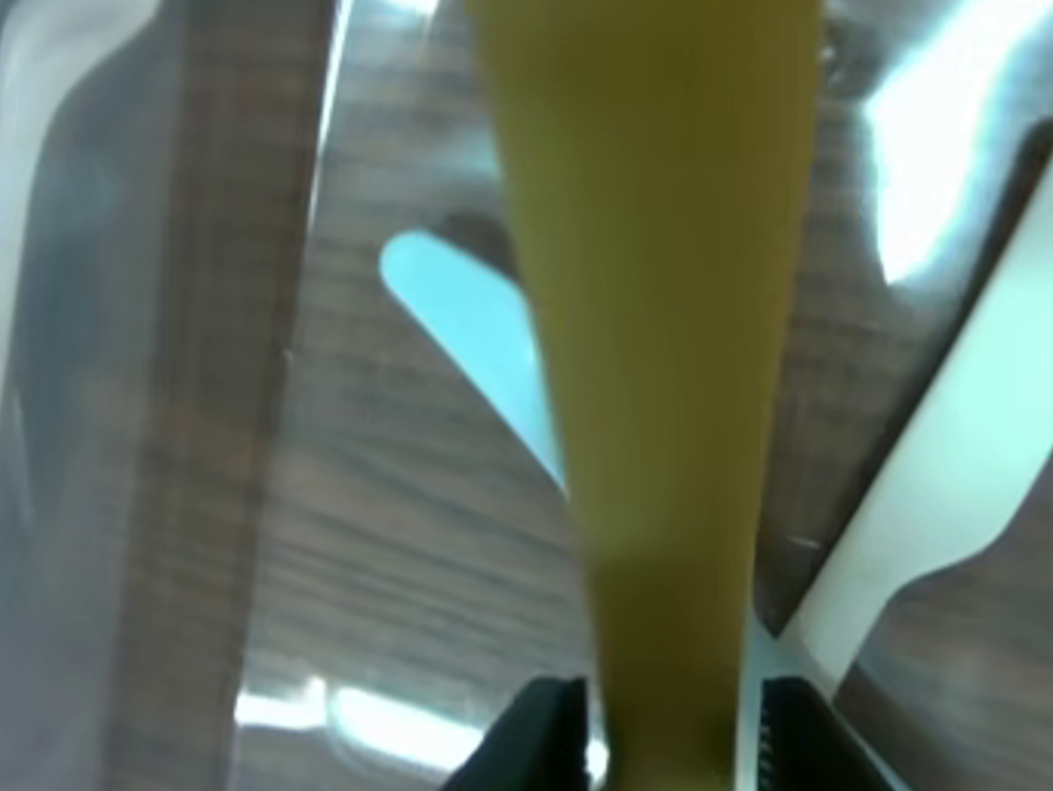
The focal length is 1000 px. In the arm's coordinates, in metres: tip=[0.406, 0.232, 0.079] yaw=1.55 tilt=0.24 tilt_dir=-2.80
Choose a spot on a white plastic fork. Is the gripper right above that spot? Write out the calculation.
White plastic fork: pixel (90, 1)
Going straight down, the gripper lands at: (697, 469)
Offset right in the image: about -0.105 m
Offset up in the image: about 0.079 m
Image right, in the arm's axes = (cos(yaw), sin(yaw)) = (cos(1.55), sin(1.55)) = (0.021, 1.000)
Image up, in the arm's axes = (-sin(yaw), cos(yaw)) = (-1.000, 0.021)
Move = offset right * image right + offset up * image up = -0.105 * (0.021, 1.000) + 0.079 * (-1.000, 0.021) = (-0.081, -0.103) m
New position = tip + move = (0.406, 0.232) + (-0.081, -0.103) = (0.325, 0.129) m
Length of the move = sqrt((-0.081)^2 + (-0.103)^2) = 0.131 m
Lined up (within 0.02 m)? 0.131 >= 0.02, so no
